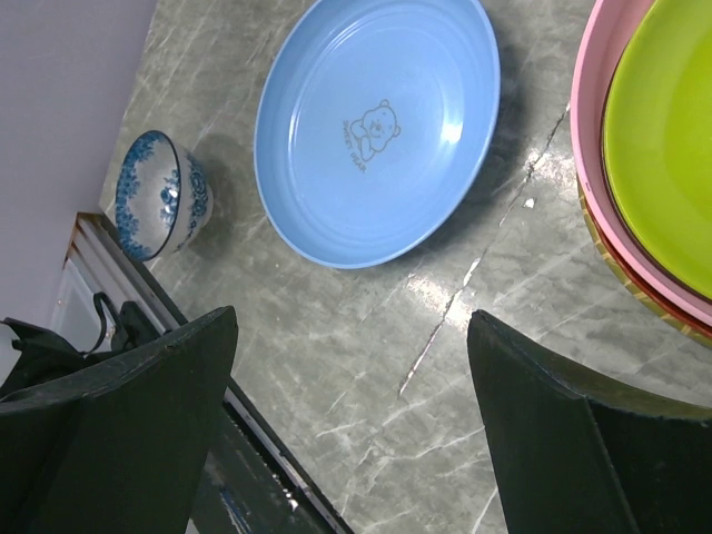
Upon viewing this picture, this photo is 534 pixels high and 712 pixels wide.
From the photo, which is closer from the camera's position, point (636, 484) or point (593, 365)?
point (636, 484)

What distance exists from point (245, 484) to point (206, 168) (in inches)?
11.79

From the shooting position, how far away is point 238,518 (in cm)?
37.8

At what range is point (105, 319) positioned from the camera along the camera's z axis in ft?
1.727

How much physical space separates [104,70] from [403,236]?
48.5 cm

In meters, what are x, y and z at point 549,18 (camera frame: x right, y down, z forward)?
(0.104, -0.138, 0.243)

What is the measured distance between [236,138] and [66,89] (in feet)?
0.927

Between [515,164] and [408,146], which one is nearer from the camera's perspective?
[515,164]

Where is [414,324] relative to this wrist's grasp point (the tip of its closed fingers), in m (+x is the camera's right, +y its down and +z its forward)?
(0.038, 0.021, 0.138)

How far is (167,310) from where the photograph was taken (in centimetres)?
47.2

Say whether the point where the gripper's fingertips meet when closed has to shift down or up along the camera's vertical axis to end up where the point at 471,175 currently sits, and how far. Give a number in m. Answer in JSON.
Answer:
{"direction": "up", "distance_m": 0.067}

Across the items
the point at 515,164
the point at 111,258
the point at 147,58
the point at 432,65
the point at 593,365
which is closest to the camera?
the point at 593,365

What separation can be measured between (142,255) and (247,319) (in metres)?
0.117

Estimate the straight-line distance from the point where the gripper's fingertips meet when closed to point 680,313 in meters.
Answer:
0.130

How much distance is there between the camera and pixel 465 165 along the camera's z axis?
258 millimetres

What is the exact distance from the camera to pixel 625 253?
0.179 meters

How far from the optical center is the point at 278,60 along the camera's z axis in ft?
1.099

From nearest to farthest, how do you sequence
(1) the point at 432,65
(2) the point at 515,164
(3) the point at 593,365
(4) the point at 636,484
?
(4) the point at 636,484 < (3) the point at 593,365 < (2) the point at 515,164 < (1) the point at 432,65

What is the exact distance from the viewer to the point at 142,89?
1.724ft

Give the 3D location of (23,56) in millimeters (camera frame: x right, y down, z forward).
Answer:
(-381, -233, 484)

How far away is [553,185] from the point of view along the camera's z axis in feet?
0.781

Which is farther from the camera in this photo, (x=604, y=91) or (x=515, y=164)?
(x=515, y=164)

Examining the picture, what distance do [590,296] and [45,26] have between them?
0.607 meters

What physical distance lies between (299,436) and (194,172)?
24.0 cm

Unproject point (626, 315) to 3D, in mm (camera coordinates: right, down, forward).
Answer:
(130, 25, 215)

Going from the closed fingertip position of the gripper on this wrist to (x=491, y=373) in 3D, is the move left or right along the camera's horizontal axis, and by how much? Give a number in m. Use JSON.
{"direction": "right", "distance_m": 0.040}

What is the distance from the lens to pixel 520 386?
3.81 inches
